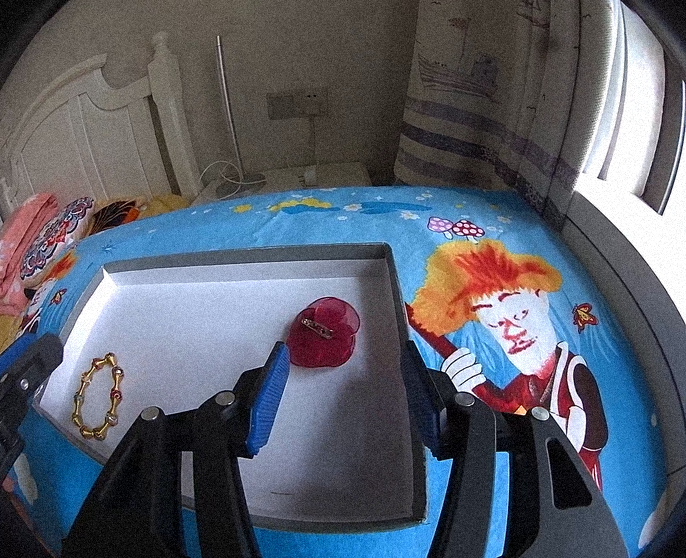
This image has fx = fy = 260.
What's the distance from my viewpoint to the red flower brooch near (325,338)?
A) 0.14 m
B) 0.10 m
A)
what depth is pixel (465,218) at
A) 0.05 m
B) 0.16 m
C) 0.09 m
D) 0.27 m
D)
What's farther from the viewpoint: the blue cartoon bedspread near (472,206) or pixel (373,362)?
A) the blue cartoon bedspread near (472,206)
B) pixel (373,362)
A)
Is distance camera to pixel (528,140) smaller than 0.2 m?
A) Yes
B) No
B)
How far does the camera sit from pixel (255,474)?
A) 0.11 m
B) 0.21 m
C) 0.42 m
A)
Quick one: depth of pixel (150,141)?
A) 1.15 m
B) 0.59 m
B)
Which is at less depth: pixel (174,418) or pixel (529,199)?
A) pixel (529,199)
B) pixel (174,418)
B)
